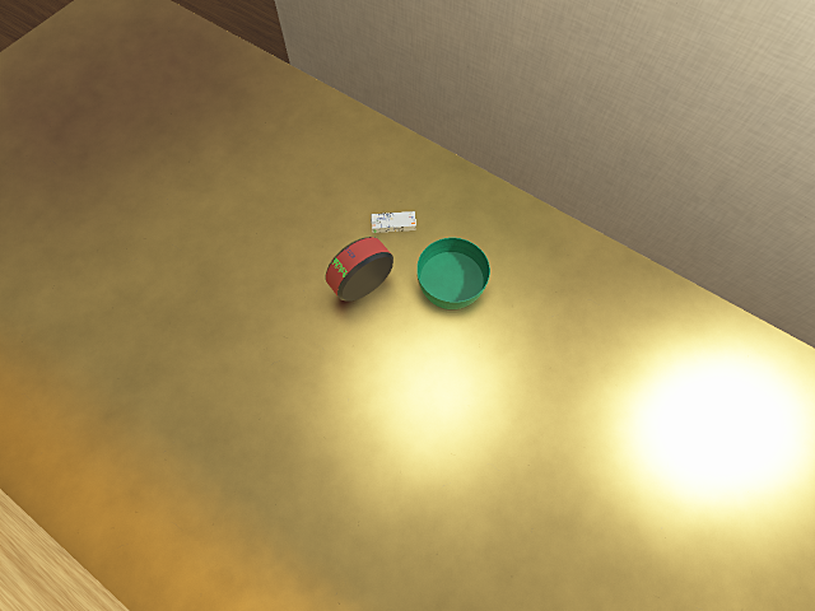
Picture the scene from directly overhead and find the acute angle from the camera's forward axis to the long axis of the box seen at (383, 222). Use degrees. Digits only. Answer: 86
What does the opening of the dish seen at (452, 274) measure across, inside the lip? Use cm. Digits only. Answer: 9.1
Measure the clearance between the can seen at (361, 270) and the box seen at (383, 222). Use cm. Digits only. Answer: 4.7
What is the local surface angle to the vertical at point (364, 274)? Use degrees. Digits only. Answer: 1
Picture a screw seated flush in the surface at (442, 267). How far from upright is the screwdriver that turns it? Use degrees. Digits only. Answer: 0
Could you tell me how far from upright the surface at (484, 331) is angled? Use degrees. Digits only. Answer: 90
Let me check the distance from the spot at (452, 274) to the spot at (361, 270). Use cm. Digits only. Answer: 13.8
